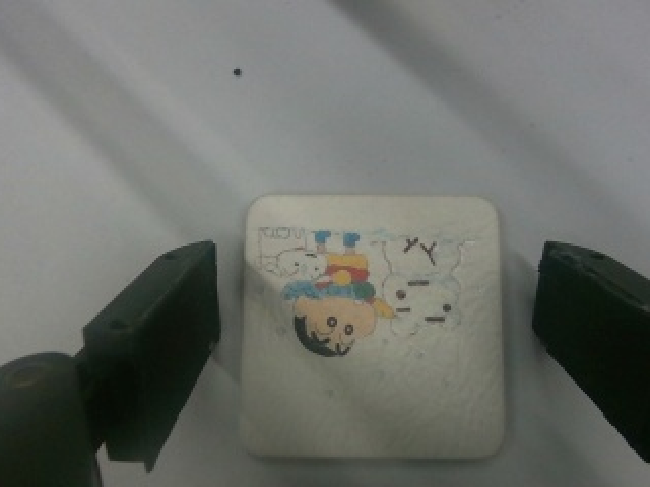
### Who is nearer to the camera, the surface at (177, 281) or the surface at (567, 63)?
the surface at (177, 281)

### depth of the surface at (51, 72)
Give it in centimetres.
~11.5 cm

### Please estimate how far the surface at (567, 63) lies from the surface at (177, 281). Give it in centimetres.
~10.5 cm

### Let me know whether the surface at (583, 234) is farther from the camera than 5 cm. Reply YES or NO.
YES

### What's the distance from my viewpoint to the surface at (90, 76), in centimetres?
~11.4 cm

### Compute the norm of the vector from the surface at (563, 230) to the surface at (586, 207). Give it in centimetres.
~0.8 cm

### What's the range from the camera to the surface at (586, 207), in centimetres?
~10.3 cm

